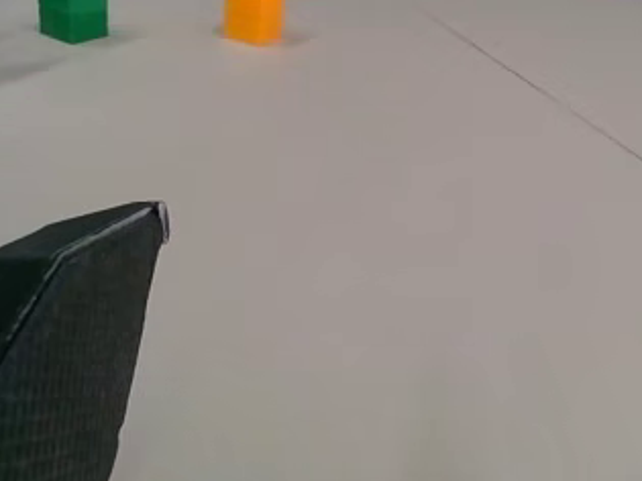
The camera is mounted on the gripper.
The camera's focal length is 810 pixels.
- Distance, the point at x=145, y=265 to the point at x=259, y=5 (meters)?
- Straight line: 0.460 m.
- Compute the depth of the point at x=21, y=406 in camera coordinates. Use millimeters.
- Close to 68 mm.
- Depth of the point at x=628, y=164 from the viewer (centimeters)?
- Close to 42.7 cm.
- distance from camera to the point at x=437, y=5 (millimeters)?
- 677 mm.
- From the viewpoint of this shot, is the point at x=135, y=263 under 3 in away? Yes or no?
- no
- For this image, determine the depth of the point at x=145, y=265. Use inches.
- I'd estimate 3.9 in.
